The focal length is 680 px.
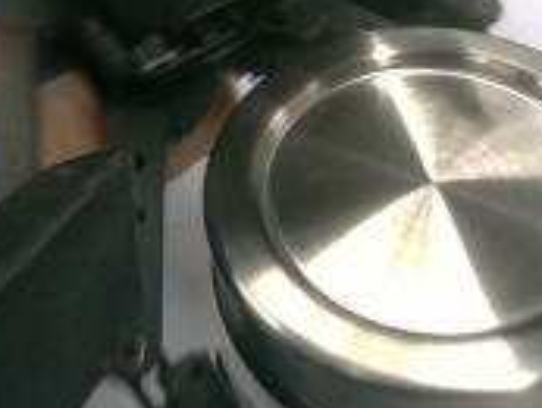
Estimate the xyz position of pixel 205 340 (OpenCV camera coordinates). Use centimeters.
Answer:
(-2.4, 5.2, 27.4)

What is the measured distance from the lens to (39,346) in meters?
0.08

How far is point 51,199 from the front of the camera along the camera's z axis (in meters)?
0.08

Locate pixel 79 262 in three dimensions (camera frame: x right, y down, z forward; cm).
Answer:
(-2.1, 0.6, 8.3)

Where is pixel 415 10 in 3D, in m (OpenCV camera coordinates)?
(0.043, -0.058, 0.198)

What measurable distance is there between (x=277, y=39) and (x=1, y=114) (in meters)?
0.07

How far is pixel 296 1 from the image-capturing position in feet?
0.58

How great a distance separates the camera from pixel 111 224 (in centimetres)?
9.0

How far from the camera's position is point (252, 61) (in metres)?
0.18

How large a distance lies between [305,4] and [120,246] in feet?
0.36

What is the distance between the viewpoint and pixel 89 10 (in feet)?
0.52

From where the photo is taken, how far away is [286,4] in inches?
6.86

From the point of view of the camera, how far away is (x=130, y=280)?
95 mm

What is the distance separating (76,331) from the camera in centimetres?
8.3
